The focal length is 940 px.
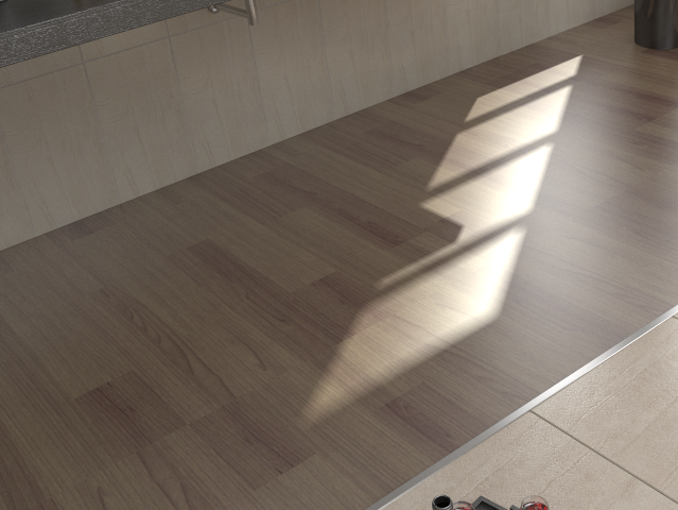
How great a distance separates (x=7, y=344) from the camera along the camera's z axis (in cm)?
254

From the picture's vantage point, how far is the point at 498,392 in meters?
2.12

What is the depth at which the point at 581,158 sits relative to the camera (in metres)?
3.10

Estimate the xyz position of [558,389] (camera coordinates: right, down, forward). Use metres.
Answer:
(0.49, 0.30, 2.10)

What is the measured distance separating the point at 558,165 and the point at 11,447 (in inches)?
74.0

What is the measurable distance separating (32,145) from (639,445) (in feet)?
6.64

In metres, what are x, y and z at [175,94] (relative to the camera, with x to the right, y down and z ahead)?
(-0.55, -0.54, 3.19)

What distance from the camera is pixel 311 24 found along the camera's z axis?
3.42m

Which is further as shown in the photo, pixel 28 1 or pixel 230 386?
pixel 28 1

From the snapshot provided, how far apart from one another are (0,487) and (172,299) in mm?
748

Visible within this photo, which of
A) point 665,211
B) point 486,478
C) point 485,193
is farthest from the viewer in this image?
point 485,193

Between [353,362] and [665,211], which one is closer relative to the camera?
[353,362]

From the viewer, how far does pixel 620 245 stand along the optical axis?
2602mm

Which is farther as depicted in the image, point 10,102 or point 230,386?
point 10,102

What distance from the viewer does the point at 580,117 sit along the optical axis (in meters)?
3.39

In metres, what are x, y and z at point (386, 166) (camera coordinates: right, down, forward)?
(0.16, -0.30, 3.23)

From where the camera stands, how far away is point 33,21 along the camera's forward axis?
2361 millimetres

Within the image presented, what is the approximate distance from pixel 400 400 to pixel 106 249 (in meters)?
1.23

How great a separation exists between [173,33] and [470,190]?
1.11m

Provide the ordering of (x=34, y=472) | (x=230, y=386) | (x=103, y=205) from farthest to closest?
1. (x=103, y=205)
2. (x=230, y=386)
3. (x=34, y=472)

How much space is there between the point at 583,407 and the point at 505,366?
0.22m

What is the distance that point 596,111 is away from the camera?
3.43m

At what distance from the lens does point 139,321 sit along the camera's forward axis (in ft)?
8.41
